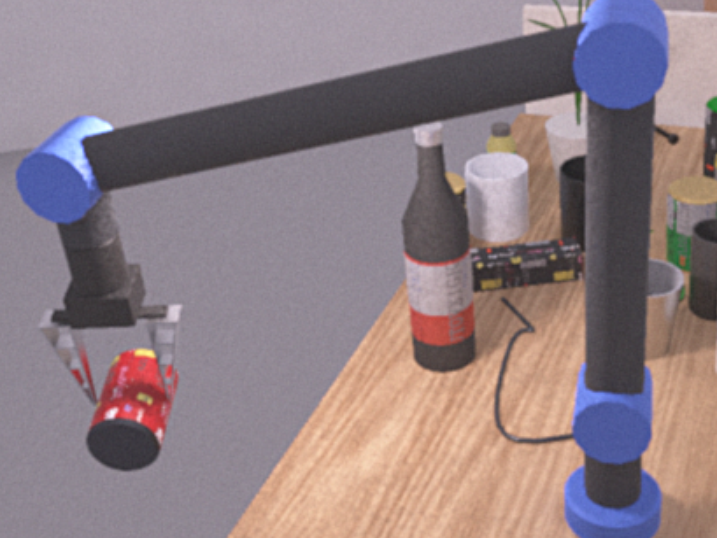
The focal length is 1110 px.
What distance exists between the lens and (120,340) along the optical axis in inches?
109.87

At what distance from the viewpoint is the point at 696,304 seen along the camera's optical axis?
1.353 metres

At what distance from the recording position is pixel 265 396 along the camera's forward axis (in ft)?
8.329

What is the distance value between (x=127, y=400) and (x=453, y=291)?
37.6 centimetres

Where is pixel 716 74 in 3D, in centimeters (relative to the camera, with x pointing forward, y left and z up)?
(184.2, -60.8, 33.0)

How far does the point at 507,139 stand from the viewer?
166.3cm

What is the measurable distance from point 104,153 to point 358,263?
2050 millimetres

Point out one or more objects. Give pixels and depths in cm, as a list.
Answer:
- box [526, 265]: 143.9 cm
- can [130, 412]: 112.1 cm
- bottle [439, 263]: 123.8 cm

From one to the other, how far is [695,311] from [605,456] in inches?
16.44

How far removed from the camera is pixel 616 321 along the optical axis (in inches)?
37.19

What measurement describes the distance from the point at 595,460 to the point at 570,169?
59.5 centimetres

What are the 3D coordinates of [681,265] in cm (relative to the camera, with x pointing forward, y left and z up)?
(144.2, -42.2, 0.5)

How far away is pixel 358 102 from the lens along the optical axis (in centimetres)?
88.5

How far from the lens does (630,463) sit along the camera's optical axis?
3.370ft

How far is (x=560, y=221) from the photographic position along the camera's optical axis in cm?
153.8
